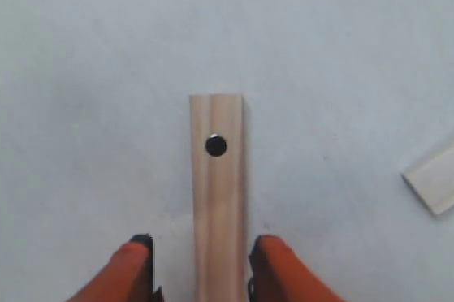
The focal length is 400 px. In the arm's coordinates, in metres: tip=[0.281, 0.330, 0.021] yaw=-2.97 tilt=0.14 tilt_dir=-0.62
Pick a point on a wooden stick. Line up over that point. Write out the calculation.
Wooden stick: pixel (217, 114)
Where the gripper would land: (211, 230)
Error right in the picture ~ 0.000 m
Error up in the picture ~ 0.041 m
Picture right, in the arm's axes = (cos(yaw), sin(yaw)) = (cos(-2.97), sin(-2.97)) = (-0.985, -0.171)
Picture up, in the arm's axes = (-sin(yaw), cos(yaw)) = (0.171, -0.985)
Move = error right * picture right + error up * picture up = 0.000 * (-0.985, -0.171) + 0.041 * (0.171, -0.985) = (0.007, -0.040) m
Goal = tip + move = (0.281, 0.330) + (0.007, -0.040) = (0.288, 0.290) m
Distance to move = sqrt(0.007**2 + (-0.040)**2) = 0.041 m
Lined up to begin with (within 0.02 m)? 0.041 >= 0.02, so no
